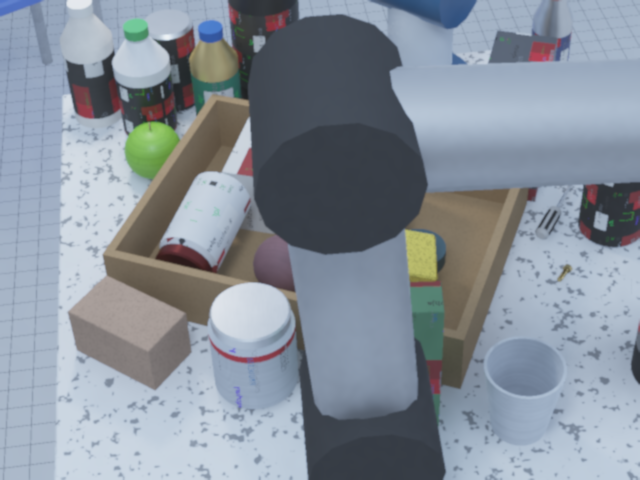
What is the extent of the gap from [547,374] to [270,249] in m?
0.327

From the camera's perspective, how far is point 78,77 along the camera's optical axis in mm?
1597

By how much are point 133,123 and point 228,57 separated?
5.75 inches

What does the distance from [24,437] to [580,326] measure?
53.57 inches

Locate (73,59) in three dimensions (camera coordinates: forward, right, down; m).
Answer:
(1.580, -0.305, -0.224)

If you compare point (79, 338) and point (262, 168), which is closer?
point (262, 168)

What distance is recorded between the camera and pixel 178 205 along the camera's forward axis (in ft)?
4.977

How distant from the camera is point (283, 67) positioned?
823 millimetres

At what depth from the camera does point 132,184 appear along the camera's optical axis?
1.566 metres

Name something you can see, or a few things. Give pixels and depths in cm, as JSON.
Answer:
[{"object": "jar", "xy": [205, 223], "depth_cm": 137.6}]

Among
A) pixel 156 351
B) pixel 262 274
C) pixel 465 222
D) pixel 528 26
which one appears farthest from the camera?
pixel 528 26

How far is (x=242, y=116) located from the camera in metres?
1.566

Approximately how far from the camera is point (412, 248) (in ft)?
4.550

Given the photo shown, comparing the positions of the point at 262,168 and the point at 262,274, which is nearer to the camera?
the point at 262,168

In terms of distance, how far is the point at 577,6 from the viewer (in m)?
3.408

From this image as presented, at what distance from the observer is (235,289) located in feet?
4.201

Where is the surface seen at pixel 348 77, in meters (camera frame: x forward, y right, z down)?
(0.798, 0.018, -0.102)

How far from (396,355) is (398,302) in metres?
0.052
